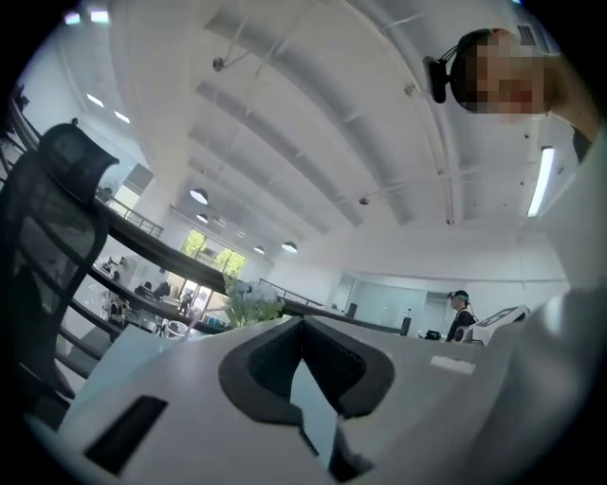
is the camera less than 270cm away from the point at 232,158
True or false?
False.
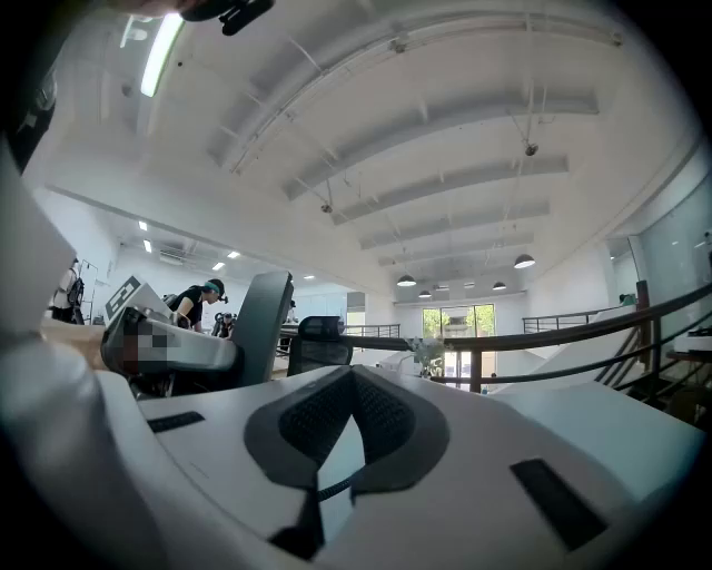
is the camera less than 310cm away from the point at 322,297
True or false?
False.
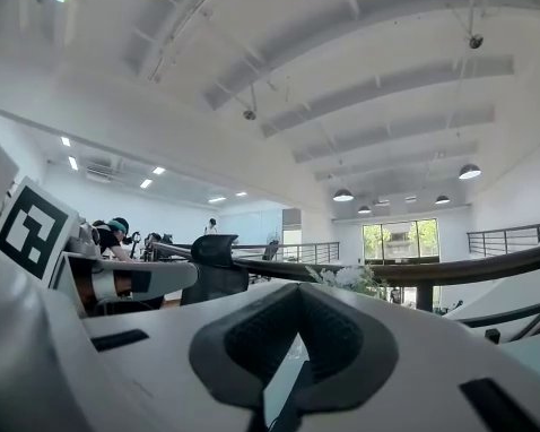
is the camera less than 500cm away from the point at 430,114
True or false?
True.
